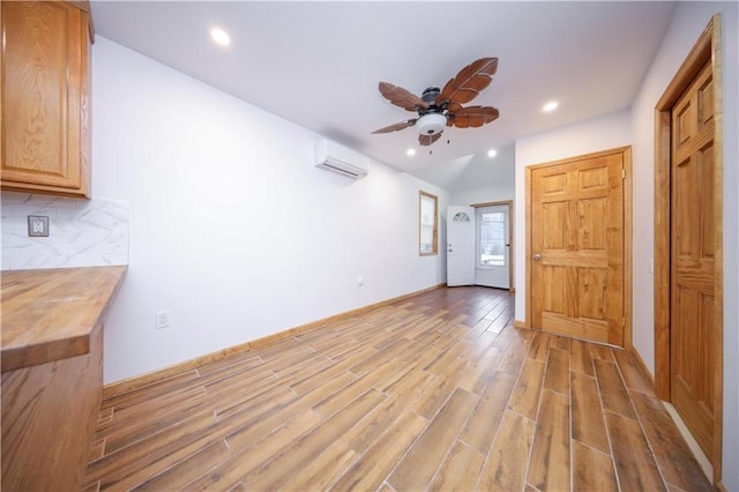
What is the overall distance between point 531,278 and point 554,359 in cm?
103

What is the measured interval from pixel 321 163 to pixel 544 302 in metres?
3.13

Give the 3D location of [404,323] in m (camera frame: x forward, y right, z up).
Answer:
(3.04, 0.45, -1.01)

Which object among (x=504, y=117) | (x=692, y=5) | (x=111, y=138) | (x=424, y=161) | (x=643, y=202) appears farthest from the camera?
(x=424, y=161)

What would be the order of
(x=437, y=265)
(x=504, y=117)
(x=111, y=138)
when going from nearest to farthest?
(x=111, y=138)
(x=504, y=117)
(x=437, y=265)

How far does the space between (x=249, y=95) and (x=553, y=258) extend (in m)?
3.64

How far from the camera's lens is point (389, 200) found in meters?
4.12

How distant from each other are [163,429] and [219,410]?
0.27 meters

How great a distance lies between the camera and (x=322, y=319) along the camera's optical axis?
2.97 m

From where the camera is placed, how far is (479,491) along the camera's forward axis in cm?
100

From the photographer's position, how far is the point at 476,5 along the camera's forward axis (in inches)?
53.7

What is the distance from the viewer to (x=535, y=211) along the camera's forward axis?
2.86 metres

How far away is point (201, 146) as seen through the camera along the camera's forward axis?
6.63ft

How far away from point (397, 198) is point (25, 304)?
407 centimetres

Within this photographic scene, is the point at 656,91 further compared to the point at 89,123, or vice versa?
the point at 656,91

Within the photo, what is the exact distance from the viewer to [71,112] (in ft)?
4.30

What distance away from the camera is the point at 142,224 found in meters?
1.75

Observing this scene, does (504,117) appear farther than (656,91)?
Yes

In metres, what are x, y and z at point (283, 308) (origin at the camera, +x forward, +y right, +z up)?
(2.58, -0.94, -0.69)

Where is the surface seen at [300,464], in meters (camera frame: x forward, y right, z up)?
(1.12, -0.33, -1.04)

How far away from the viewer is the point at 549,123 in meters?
2.60

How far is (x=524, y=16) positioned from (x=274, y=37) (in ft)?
5.22

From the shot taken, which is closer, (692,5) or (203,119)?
(692,5)
